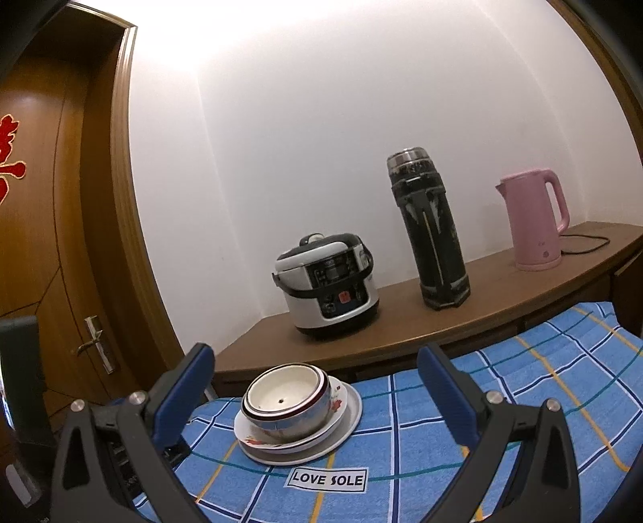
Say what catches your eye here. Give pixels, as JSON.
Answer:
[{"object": "pink electric kettle", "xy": [537, 221]}]

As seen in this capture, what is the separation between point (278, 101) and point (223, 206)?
451mm

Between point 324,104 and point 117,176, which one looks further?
point 324,104

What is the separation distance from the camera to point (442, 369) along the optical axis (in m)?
0.08

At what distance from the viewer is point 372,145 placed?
0.70 metres

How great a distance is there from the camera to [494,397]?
6.1 cm

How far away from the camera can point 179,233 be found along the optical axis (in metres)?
0.60

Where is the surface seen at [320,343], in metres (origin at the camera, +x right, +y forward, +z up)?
(0.015, 0.513, -0.145)

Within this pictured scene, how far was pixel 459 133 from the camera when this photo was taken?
0.62m

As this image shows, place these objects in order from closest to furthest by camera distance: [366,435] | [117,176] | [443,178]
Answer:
[366,435]
[117,176]
[443,178]

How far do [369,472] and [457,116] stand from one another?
964mm

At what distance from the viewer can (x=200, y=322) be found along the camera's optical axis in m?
0.60

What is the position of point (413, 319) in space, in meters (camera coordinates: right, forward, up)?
(0.202, 0.464, -0.089)

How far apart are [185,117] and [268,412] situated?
96.1 cm

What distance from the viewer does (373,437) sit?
25.8cm

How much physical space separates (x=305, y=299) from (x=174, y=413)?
0.43 meters

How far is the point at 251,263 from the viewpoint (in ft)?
2.89
